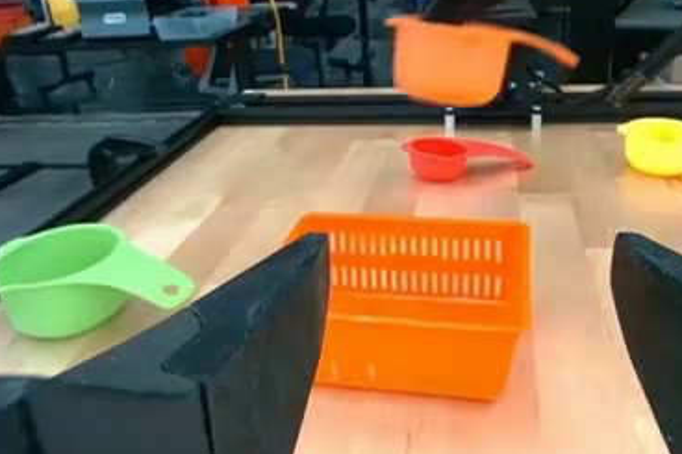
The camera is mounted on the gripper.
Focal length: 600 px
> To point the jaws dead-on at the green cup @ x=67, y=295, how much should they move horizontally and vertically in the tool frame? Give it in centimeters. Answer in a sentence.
Move the gripper 22.9 cm to the left and 15.9 cm down.
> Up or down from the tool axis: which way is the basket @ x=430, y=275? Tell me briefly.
Shift down.
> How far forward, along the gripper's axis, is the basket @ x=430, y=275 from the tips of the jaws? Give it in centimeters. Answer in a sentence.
Measured along the approach axis, the fingertips are short of the basket @ x=430, y=275 by 25.6 cm.
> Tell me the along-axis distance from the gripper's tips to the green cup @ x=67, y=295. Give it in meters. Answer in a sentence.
The axial distance from the jaws to the green cup @ x=67, y=295 is 0.224 m.
